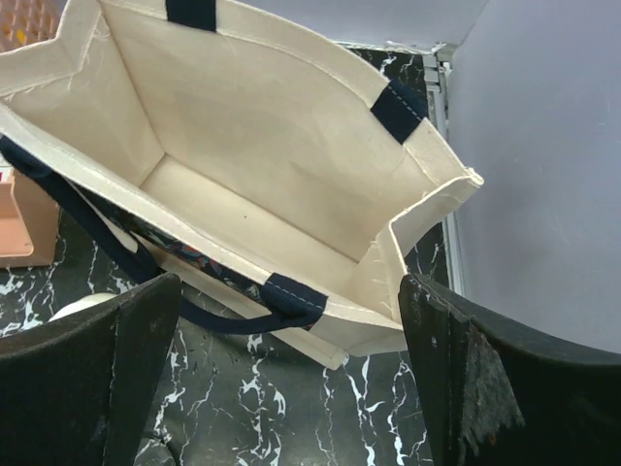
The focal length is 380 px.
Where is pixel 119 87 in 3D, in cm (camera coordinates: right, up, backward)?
(-16.9, 13.1, -33.4)

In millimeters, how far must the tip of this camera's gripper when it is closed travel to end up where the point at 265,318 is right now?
123

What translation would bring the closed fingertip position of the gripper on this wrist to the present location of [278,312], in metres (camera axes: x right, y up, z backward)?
(-0.011, -0.027, -0.074)

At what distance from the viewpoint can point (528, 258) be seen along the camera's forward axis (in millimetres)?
409

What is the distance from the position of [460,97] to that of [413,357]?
553 millimetres

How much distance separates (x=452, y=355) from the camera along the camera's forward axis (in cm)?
10.0

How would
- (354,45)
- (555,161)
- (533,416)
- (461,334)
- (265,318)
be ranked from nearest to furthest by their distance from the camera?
(533,416)
(461,334)
(265,318)
(555,161)
(354,45)

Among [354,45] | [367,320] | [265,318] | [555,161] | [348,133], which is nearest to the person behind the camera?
[367,320]

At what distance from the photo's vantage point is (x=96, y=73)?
0.977ft

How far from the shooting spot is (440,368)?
108 millimetres

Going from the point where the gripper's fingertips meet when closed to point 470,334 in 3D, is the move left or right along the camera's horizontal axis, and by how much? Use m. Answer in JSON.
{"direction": "right", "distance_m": 0.046}

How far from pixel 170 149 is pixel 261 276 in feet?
0.97

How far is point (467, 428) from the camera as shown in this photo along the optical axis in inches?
3.59

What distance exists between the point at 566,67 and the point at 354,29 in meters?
0.32

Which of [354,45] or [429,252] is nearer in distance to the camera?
[429,252]

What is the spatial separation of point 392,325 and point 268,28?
226 millimetres

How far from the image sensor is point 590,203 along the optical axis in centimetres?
34.1

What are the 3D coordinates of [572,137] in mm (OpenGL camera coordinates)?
(253, 96, -365)

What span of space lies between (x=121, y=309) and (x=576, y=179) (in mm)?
402

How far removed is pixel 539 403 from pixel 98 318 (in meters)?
0.10

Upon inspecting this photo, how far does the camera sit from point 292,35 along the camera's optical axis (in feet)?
0.91

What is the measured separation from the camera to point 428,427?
0.12m

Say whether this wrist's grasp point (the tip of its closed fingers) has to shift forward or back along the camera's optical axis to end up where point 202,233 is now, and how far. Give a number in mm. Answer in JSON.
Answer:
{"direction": "forward", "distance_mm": 81}

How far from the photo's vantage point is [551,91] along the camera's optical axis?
39.6 centimetres

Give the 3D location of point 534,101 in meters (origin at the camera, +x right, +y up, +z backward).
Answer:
(0.248, 0.151, -0.421)

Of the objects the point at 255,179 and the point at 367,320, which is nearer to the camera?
the point at 367,320

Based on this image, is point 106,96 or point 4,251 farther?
point 4,251
